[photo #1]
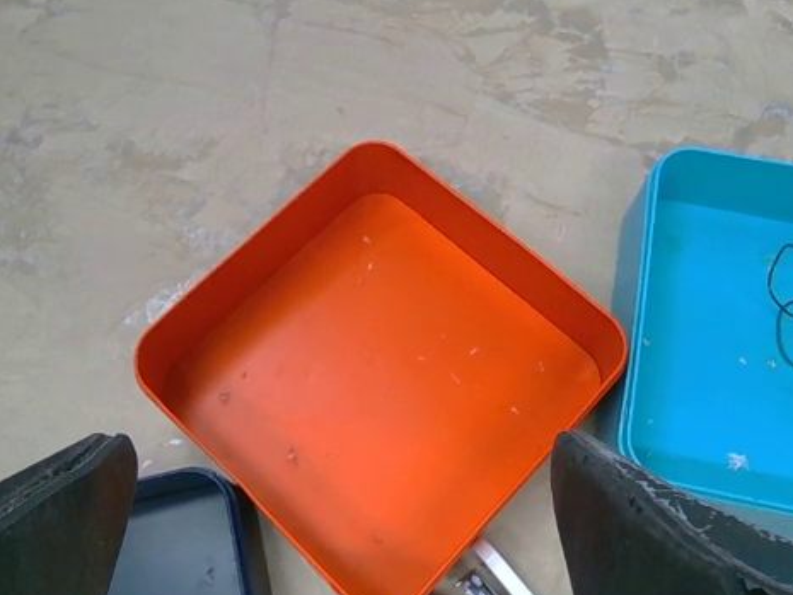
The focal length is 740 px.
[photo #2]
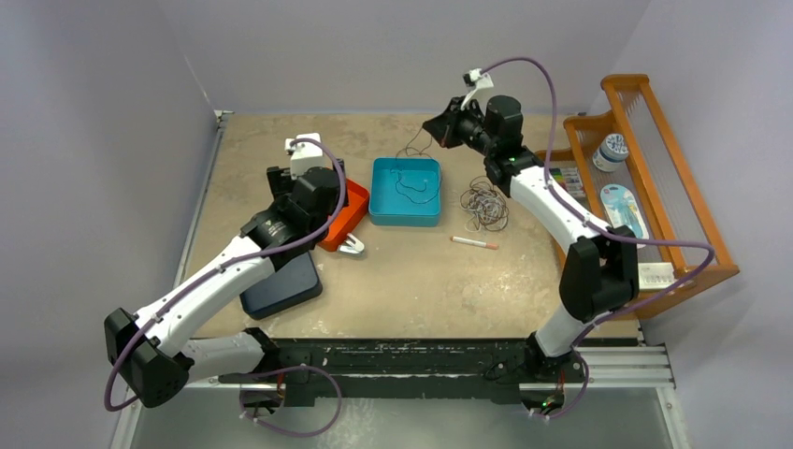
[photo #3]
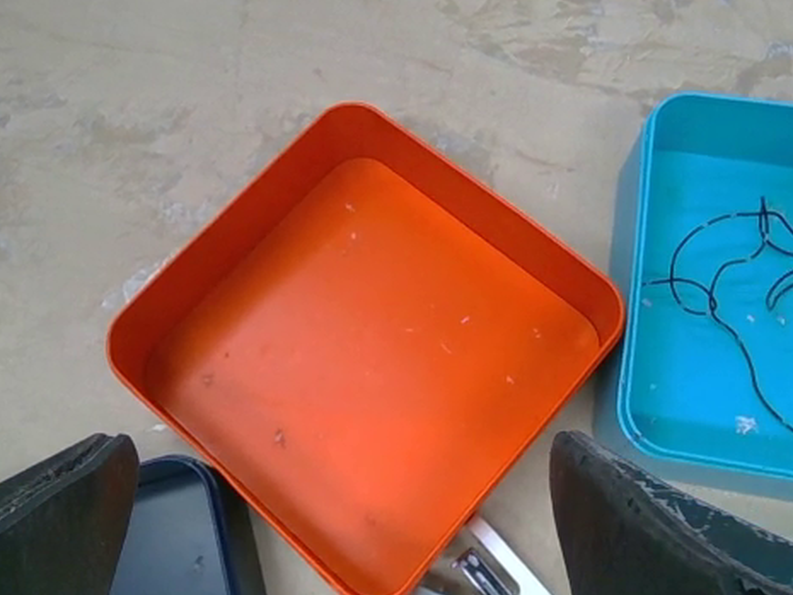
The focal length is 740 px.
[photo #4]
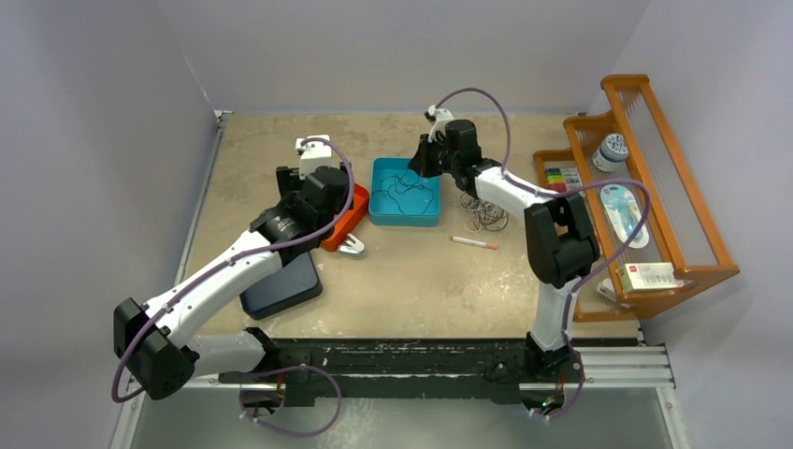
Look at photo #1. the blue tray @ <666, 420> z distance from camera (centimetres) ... 39
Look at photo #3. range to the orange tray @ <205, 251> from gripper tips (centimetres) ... 24
